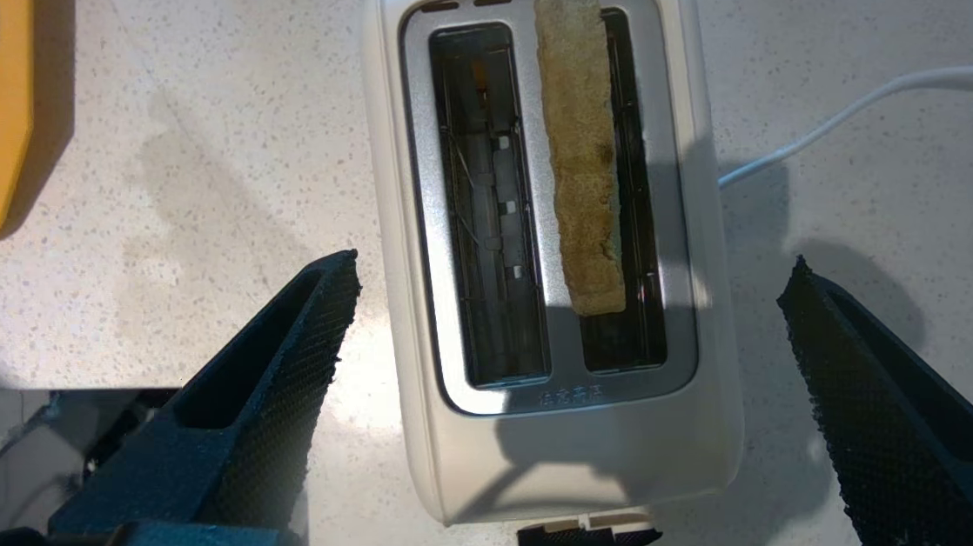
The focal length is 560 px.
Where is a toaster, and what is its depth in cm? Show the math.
Location: (572, 410)
Endpoints: (384, 263), (721, 226)
Size in the image = √((721 - 384)² + (263 - 226)²) = 339 px
Actual size ≈ 12.5 cm
Distance = focal length × actual size / size in the image = 560 × 12.5 / 339 = 20.6 cm
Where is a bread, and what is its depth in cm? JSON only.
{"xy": [583, 152], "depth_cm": 13.9}
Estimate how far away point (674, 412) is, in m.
0.202
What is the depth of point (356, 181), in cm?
36.8
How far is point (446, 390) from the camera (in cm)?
20.2
